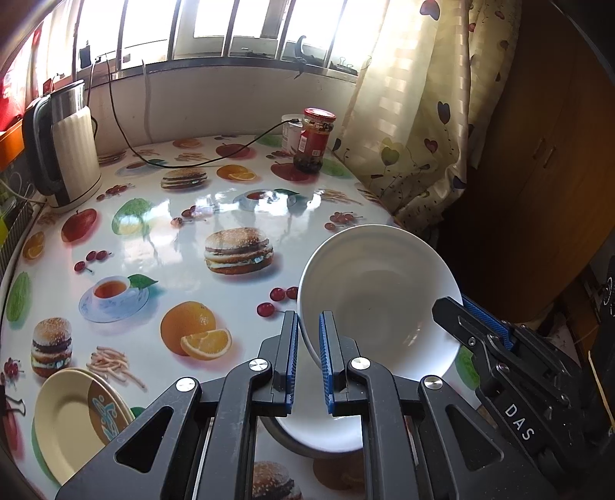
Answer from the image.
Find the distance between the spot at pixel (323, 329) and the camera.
10.3 centimetres

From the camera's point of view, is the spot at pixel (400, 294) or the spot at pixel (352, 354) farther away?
the spot at pixel (400, 294)

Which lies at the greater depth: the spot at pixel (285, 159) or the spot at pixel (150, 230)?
the spot at pixel (285, 159)

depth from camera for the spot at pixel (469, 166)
77.1 centimetres

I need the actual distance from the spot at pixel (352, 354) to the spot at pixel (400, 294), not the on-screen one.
9.3 centimetres

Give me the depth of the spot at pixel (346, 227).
39.5 centimetres

